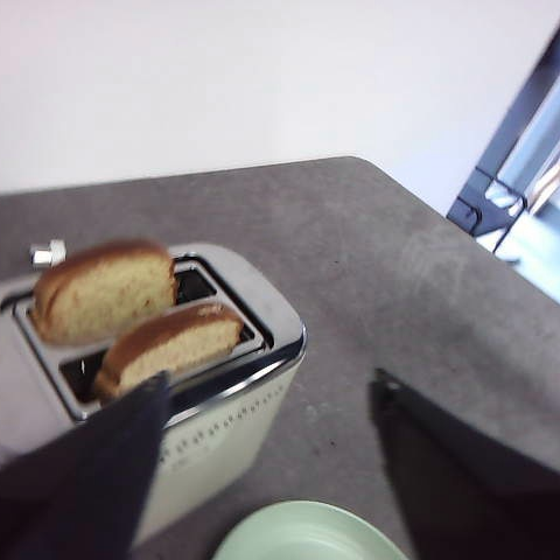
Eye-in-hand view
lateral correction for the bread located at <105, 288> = left
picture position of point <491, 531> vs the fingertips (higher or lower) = lower
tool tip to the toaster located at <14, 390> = 9.7 in
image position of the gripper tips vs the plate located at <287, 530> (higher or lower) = higher
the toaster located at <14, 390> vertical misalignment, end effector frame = down 4.0 in
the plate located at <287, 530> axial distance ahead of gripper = 10.1 in
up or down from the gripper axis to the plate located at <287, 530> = down
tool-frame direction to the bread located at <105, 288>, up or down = down
